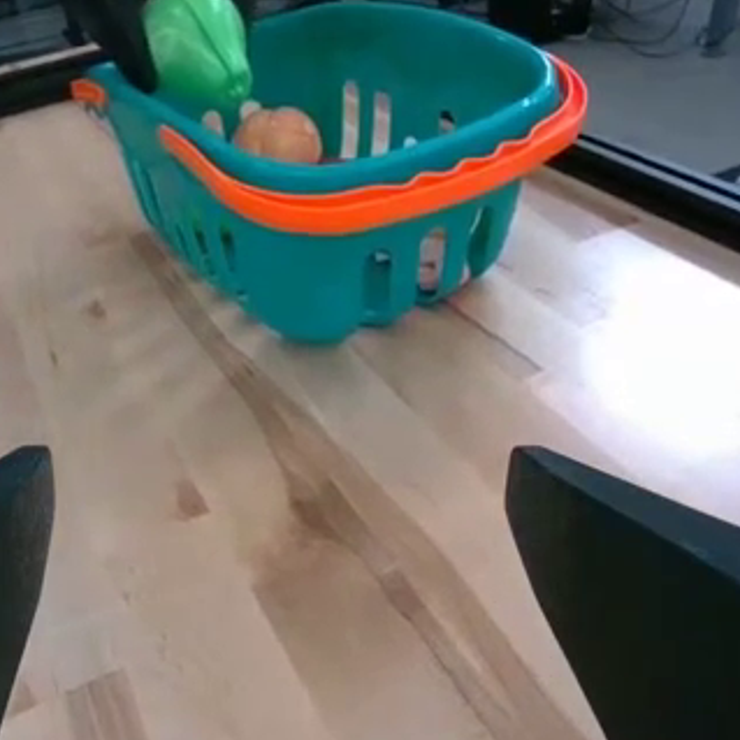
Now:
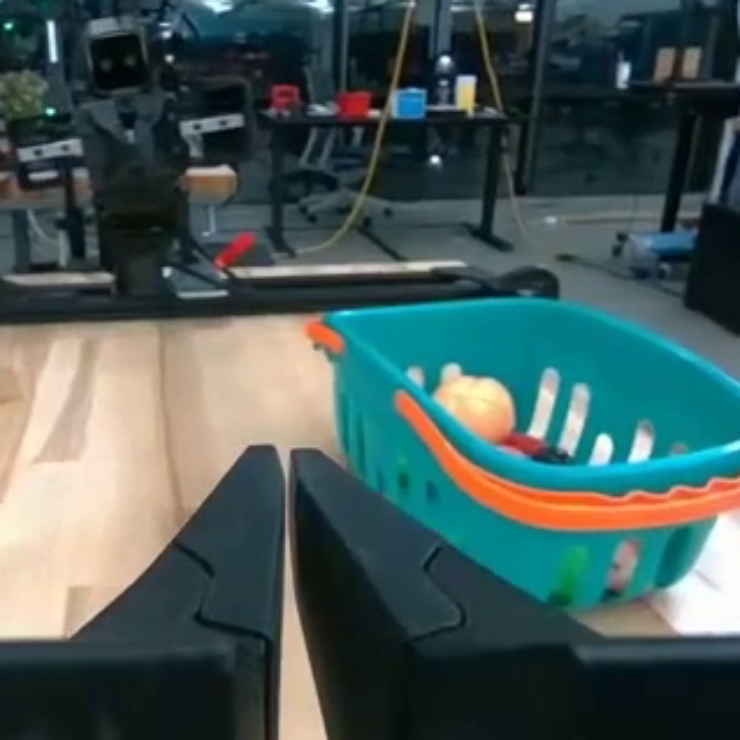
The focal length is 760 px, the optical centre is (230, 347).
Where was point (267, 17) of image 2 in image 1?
out of view
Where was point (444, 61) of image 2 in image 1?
out of view
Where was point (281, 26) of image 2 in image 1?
out of view
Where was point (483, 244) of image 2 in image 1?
[291, 1]
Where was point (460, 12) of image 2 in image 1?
out of view
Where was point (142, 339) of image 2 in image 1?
out of view
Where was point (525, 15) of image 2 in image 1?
out of view
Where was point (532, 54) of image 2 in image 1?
out of view
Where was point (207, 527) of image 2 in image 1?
on the gripper
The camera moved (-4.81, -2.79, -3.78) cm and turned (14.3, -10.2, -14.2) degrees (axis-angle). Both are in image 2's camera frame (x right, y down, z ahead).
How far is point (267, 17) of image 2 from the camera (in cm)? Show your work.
In image 1: out of view, so can't triangulate
Depth ≈ 462.3 cm
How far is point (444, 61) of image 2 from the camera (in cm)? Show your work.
In image 1: out of view, so can't triangulate
Depth ≈ 442.9 cm
